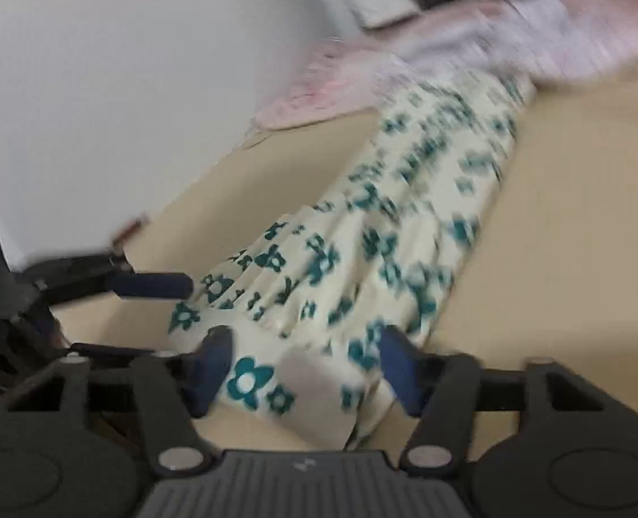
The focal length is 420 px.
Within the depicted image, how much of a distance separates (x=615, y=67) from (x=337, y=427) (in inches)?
17.70

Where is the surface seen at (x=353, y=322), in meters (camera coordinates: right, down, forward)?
(0.020, 0.036, 0.238)

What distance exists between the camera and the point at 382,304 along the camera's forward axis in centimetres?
24.3

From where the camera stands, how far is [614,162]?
258 millimetres

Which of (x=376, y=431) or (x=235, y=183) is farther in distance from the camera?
(x=235, y=183)

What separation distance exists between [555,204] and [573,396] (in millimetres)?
225

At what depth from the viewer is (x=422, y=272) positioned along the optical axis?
0.25 metres

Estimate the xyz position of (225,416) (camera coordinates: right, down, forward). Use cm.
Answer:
(-5.6, 9.6, 24.1)

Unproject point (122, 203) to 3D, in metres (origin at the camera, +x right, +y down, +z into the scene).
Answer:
(-0.310, -0.084, 0.617)

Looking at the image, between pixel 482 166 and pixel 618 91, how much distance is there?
195mm

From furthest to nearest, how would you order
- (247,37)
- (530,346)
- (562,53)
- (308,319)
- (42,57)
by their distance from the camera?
(247,37) → (42,57) → (562,53) → (308,319) → (530,346)

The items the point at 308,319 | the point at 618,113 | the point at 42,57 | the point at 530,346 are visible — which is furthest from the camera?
the point at 42,57

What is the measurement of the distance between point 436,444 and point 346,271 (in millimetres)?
194

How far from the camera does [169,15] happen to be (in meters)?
0.63

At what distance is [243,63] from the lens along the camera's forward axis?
2.486ft

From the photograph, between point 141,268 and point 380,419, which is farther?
point 141,268

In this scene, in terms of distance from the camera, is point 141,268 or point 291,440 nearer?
point 291,440

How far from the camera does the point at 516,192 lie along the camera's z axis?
290 millimetres

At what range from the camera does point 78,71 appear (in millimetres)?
532

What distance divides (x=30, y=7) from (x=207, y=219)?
447 millimetres

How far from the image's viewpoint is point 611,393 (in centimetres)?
14.7

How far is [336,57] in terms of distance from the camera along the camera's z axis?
0.85m

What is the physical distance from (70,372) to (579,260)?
0.24m
